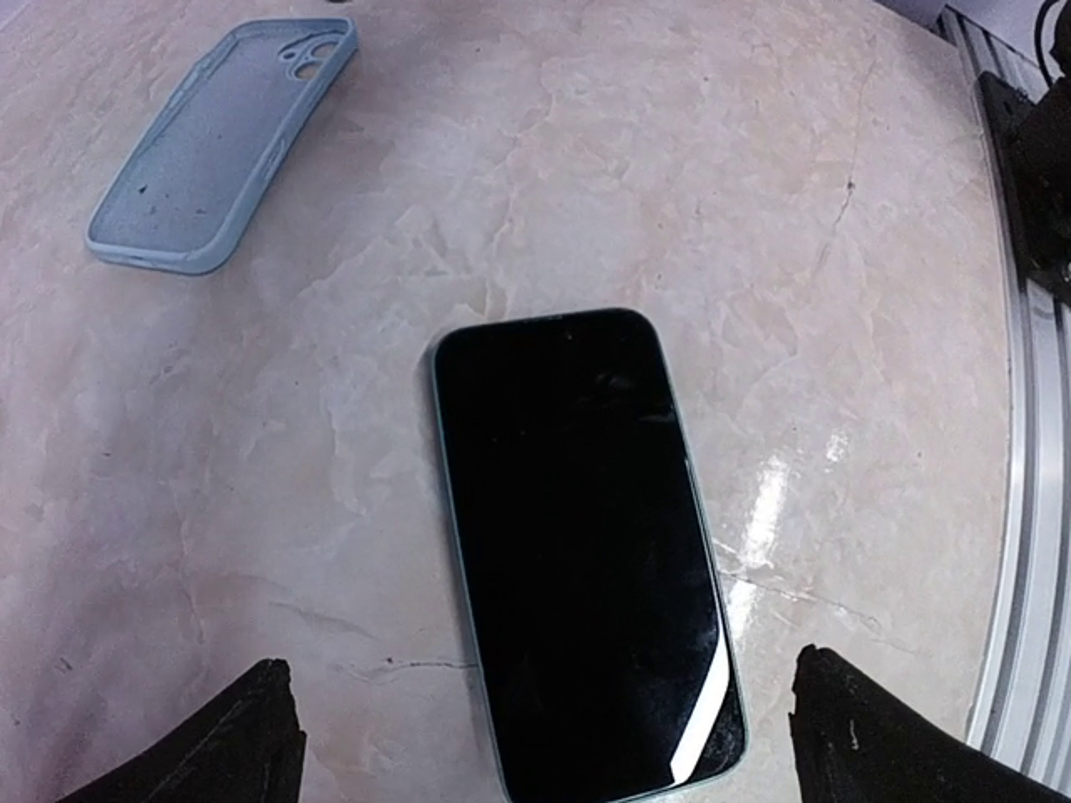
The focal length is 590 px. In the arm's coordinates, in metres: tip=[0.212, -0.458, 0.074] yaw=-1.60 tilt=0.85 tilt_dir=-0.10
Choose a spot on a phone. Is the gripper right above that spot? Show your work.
Phone: pixel (596, 609)
Spot straight below the gripper: (527, 673)
Offset right in the picture ≈ 0.019 m
Offset up in the picture ≈ 0.018 m
Picture right, in the arm's axes = (cos(yaw), sin(yaw)) = (cos(-1.60), sin(-1.60)) = (-0.029, -1.000)
Picture up, in the arm's axes = (-sin(yaw), cos(yaw)) = (1.000, -0.029)
Move = offset right · picture right + offset up · picture up = 0.019 · (-0.029, -1.000) + 0.018 · (1.000, -0.029) = (0.017, -0.020) m
New position = tip + move = (0.212, -0.458) + (0.017, -0.020) = (0.229, -0.478) m
Length of the move = √(0.017² + (-0.020)²) = 0.026 m
Lined up (within 0.02 m)? 0.026 ≥ 0.02, so no
